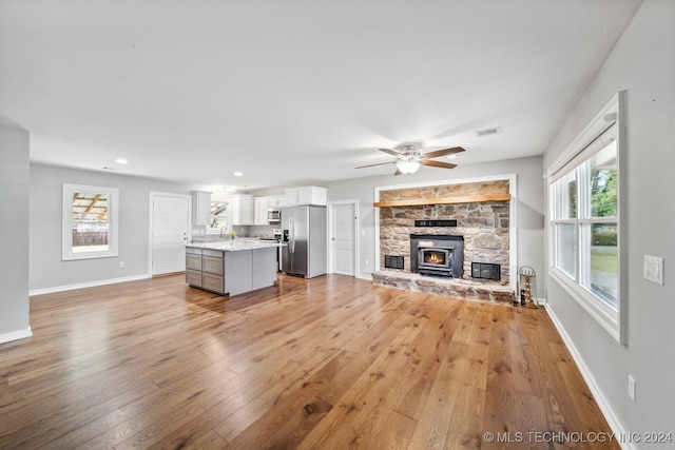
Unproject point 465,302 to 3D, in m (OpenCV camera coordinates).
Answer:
(2.13, 1.30, 4.17)

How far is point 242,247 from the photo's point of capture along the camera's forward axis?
4.76 meters

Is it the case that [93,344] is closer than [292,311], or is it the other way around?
[93,344]

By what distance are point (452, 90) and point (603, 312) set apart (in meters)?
2.02

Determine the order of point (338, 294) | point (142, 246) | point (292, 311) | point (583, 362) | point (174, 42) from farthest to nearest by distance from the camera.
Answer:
1. point (142, 246)
2. point (338, 294)
3. point (292, 311)
4. point (583, 362)
5. point (174, 42)

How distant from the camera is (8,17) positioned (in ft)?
4.38

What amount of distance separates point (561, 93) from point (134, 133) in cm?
448

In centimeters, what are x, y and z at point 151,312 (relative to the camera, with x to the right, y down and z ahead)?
(-275, 129, 370)

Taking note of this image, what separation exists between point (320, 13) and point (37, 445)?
297 centimetres

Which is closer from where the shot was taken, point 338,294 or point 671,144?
point 671,144

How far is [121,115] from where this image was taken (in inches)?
99.9

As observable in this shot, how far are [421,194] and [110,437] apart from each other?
17.4 feet

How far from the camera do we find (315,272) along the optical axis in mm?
6320

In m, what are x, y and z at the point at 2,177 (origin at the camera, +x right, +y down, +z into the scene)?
(-3.71, -0.53, 2.77)

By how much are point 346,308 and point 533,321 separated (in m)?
2.54

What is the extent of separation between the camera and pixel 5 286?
9.23ft

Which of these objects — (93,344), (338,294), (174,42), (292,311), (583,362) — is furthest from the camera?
(338,294)

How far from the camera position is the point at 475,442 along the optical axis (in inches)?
59.5

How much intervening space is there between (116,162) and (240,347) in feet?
13.6

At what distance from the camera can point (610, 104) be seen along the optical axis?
63.9 inches

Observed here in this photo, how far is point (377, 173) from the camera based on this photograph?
5.58 m

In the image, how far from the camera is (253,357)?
8.05ft

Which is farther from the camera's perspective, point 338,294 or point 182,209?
point 182,209
